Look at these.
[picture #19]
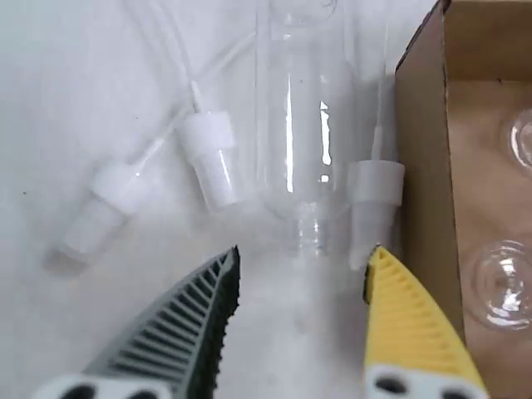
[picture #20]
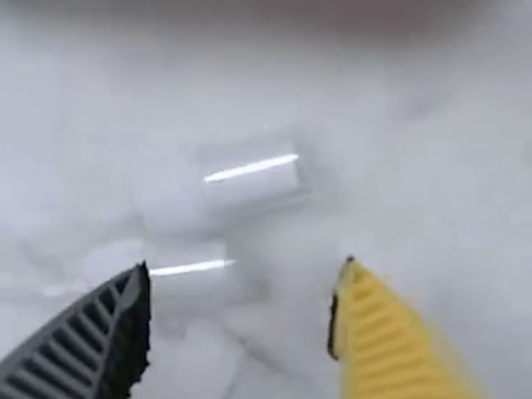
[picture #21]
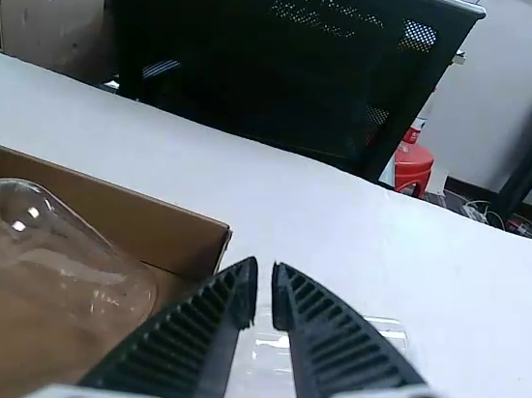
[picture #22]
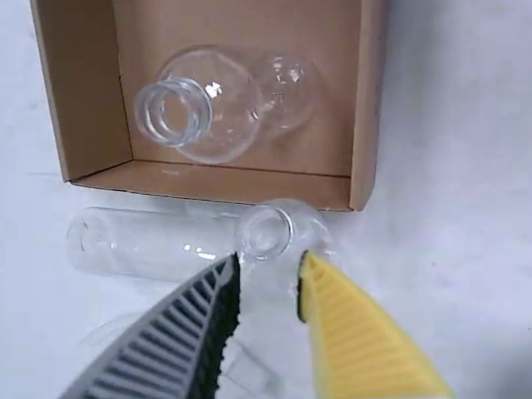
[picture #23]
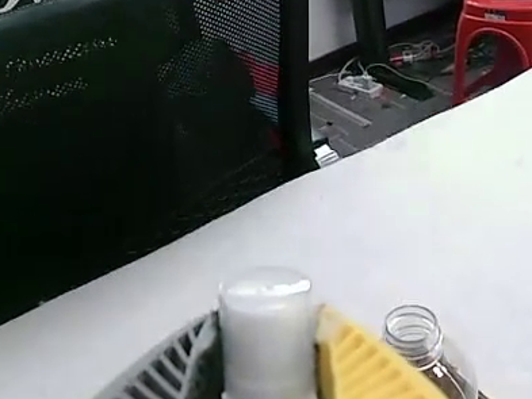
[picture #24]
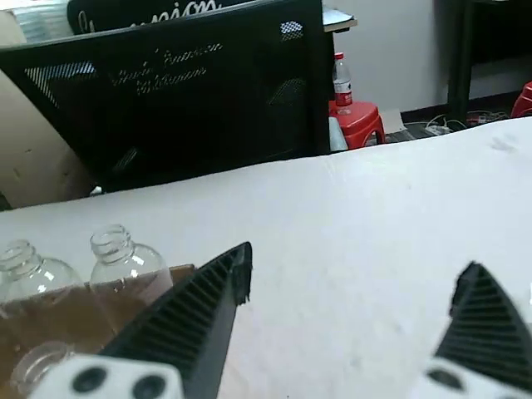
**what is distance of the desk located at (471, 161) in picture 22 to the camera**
The distance between the camera and the desk located at (471, 161) in picture 22 comes out to 8.5 inches.

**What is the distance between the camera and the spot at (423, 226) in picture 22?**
Along the camera's viewing axis, the spot at (423, 226) in picture 22 is 9.1 inches out.

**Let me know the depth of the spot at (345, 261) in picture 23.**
The spot at (345, 261) in picture 23 sits 16.3 inches from the camera.

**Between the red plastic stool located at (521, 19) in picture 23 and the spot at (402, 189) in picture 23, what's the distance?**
Measured in 3D, the distance from the red plastic stool located at (521, 19) in picture 23 to the spot at (402, 189) in picture 23 is 46.3 inches.

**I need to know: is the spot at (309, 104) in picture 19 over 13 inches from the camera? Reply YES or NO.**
NO

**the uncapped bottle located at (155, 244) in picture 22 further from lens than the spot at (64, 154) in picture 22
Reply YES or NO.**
YES

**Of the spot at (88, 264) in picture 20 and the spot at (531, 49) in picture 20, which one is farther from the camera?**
Comparing the spot at (531, 49) in picture 20 with the spot at (88, 264) in picture 20, the object at greater depth is the spot at (88, 264) in picture 20.

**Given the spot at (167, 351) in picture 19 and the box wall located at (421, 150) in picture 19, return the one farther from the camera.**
Seen from the camera, of the spot at (167, 351) in picture 19 and the box wall located at (421, 150) in picture 19 the further one is the box wall located at (421, 150) in picture 19.

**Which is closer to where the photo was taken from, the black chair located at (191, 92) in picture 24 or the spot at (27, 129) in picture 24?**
Comparing the black chair located at (191, 92) in picture 24 and the spot at (27, 129) in picture 24, the smaller distance from the camera belongs to the black chair located at (191, 92) in picture 24.

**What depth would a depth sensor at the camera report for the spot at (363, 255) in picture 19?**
The z-distance from the camera to the spot at (363, 255) in picture 19 is 6.3 inches.

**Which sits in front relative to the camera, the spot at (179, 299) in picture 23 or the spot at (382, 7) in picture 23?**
Of the spot at (179, 299) in picture 23 and the spot at (382, 7) in picture 23, the lower depth value goes to the spot at (179, 299) in picture 23.

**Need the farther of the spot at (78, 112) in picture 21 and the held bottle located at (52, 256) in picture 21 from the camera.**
Between the spot at (78, 112) in picture 21 and the held bottle located at (52, 256) in picture 21, the one lying at greater depth is the spot at (78, 112) in picture 21.

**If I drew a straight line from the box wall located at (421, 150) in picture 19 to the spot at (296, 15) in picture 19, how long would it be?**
The distance separating the box wall located at (421, 150) in picture 19 and the spot at (296, 15) in picture 19 is roughly 4.0 inches.

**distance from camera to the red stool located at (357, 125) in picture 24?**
Along the camera's viewing axis, the red stool located at (357, 125) in picture 24 is 51.7 inches out.

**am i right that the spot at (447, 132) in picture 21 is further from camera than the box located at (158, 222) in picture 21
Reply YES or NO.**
YES

